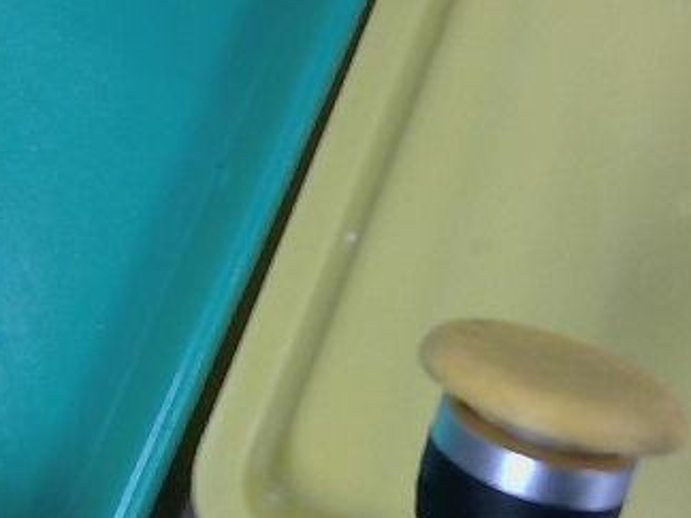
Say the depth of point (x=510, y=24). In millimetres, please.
340 millimetres.
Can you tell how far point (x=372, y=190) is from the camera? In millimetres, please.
327 millimetres.
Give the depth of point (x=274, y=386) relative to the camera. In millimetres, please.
297 millimetres.
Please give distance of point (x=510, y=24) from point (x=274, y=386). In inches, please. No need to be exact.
6 inches.
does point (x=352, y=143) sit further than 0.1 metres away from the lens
Yes.
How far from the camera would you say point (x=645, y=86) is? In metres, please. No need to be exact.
0.35 metres.
